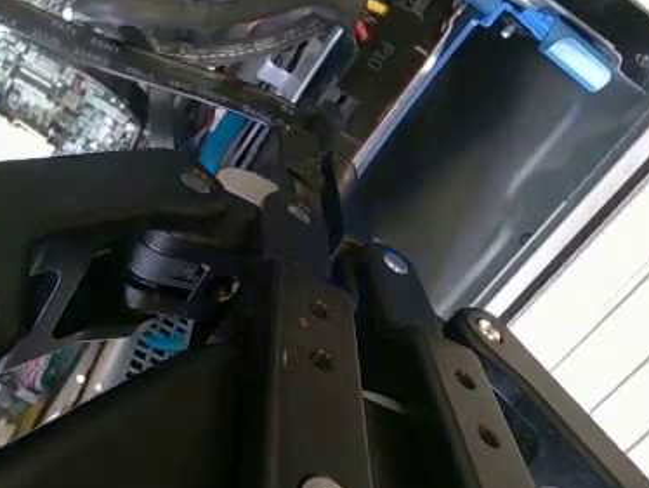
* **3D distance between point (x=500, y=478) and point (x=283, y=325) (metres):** 0.030
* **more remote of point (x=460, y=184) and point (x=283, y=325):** point (x=460, y=184)
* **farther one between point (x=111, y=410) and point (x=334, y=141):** point (x=334, y=141)
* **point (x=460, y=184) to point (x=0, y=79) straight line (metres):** 0.203
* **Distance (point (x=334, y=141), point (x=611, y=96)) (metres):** 0.074
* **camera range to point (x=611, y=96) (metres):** 0.179
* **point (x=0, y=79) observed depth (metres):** 0.289
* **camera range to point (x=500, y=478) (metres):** 0.079
